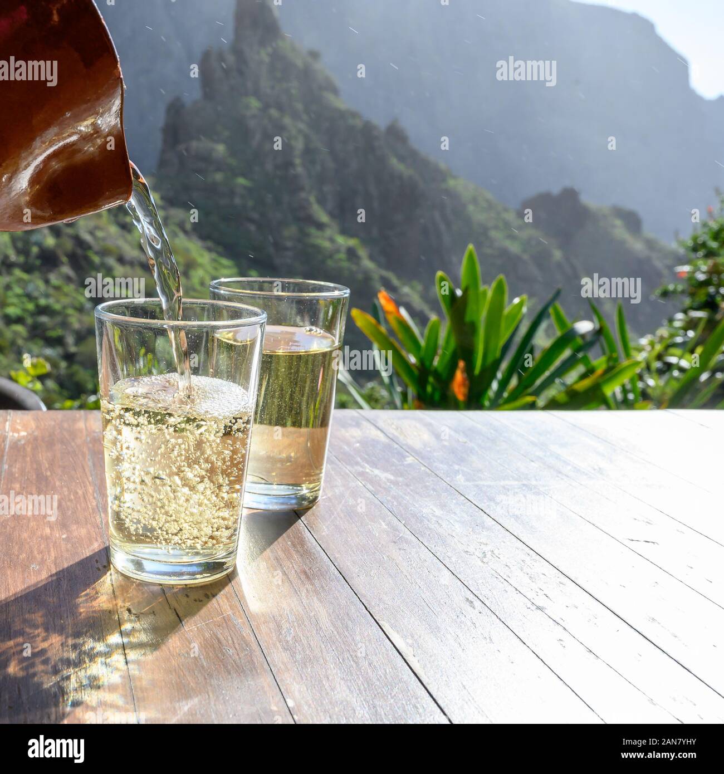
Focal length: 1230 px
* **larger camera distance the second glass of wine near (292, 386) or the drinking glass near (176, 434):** the second glass of wine
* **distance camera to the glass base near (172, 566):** 0.55m
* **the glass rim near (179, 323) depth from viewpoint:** 0.52m
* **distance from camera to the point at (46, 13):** 0.51m
